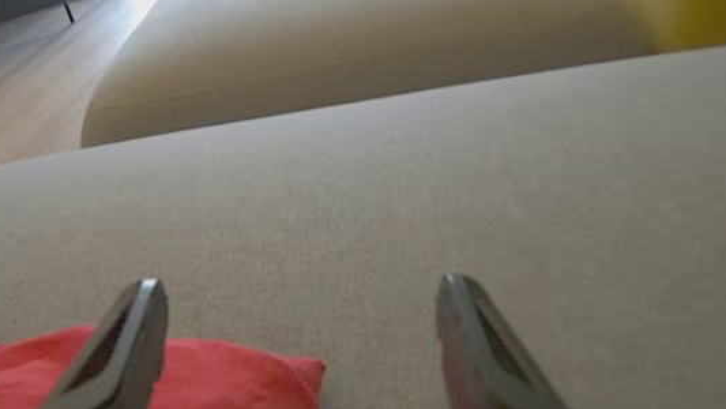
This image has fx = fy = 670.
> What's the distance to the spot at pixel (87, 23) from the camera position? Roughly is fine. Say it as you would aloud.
two hundred twenty-four centimetres
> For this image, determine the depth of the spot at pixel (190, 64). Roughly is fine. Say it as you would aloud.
sixty-five centimetres
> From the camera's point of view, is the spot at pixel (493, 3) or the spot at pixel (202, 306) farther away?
the spot at pixel (493, 3)
